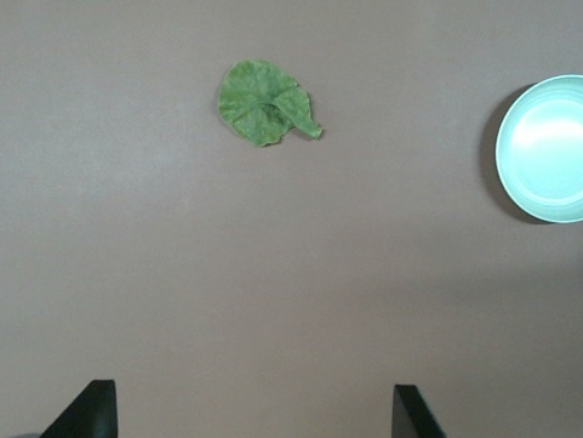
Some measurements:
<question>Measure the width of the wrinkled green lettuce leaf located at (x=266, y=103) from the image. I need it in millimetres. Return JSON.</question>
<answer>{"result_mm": 121}</answer>
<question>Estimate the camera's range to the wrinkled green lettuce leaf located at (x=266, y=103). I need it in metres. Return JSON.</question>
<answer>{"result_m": 0.635}</answer>
